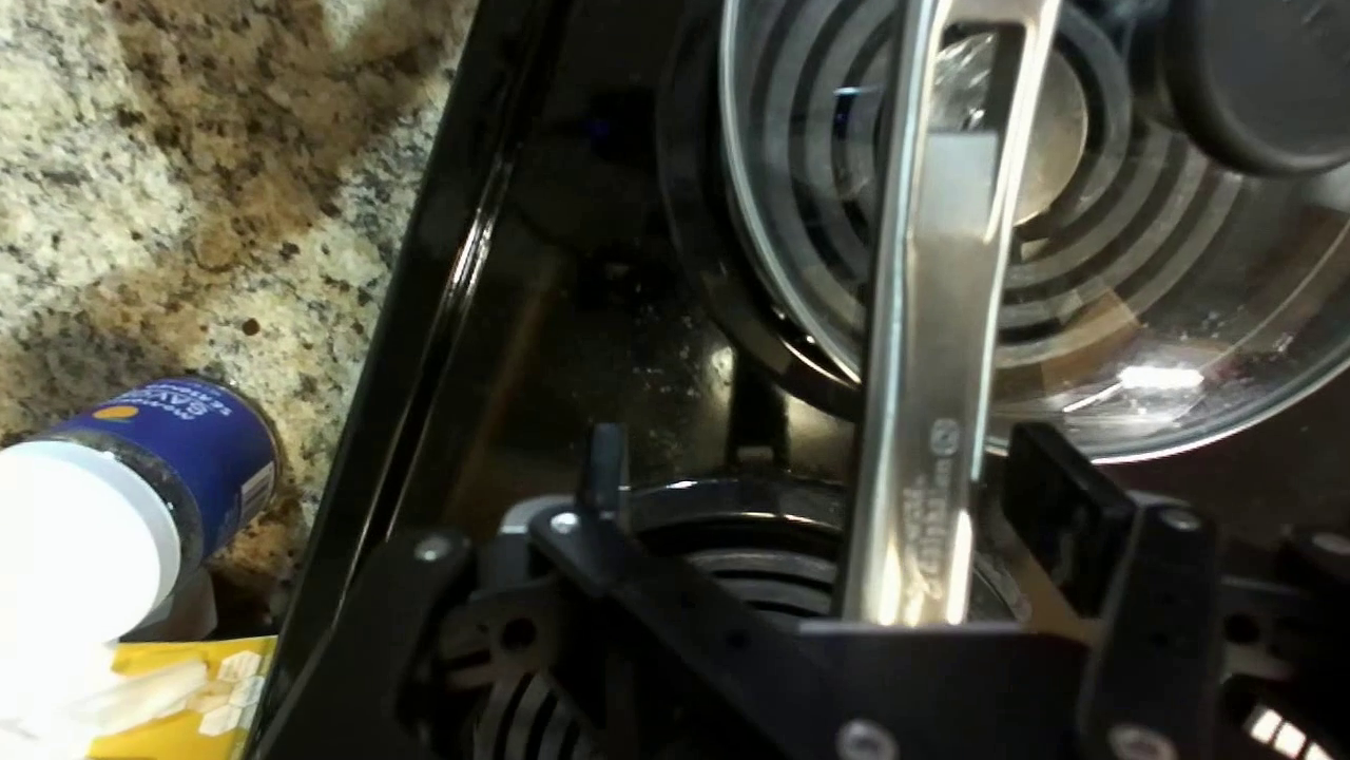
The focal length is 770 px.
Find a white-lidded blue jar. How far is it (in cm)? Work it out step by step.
Location: (133, 489)
Endpoints: (85, 412), (170, 592)
Span in pixels = √((170 − 85)² + (592 − 412)²) = 199 px
Real span ≈ 6.6 cm
Distance = focal length × real span / span in pixels = 770 × 6.6 / 199 = 25.5 cm
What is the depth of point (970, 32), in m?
0.113
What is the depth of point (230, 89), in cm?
27.1
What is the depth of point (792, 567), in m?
0.259
